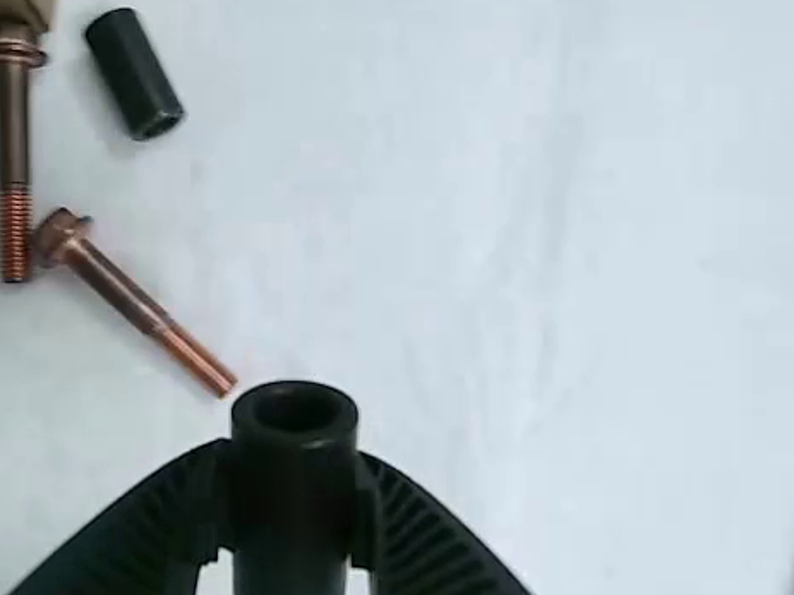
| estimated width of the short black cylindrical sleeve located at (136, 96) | 1.8cm |
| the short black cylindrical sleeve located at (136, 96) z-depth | 22.3cm |
